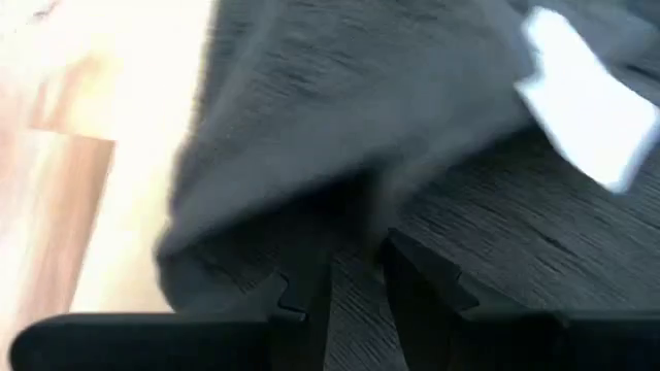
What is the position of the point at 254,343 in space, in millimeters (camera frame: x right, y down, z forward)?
(-8, 16, 35)

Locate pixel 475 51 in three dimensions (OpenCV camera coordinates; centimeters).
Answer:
(6.1, -5.6, 13.8)

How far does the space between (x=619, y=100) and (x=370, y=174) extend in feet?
0.353

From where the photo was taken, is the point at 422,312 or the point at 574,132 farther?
the point at 574,132

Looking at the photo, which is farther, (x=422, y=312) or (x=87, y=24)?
(x=87, y=24)

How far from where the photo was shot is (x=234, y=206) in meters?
0.132

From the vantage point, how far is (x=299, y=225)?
13.2cm

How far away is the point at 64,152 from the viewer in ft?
0.477

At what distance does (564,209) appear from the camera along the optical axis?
5.17 inches

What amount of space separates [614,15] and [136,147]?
212 millimetres

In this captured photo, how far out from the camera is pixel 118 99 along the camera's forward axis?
0.487 ft

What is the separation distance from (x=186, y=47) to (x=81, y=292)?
4.43 inches

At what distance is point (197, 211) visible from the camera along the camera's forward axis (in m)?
0.134

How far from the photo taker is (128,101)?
0.486 ft

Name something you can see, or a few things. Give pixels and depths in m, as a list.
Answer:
- tag [583,103]: 0.136 m

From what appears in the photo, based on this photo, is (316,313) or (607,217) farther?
(607,217)

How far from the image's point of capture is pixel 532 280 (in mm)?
128

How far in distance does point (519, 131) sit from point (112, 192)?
17.1 centimetres
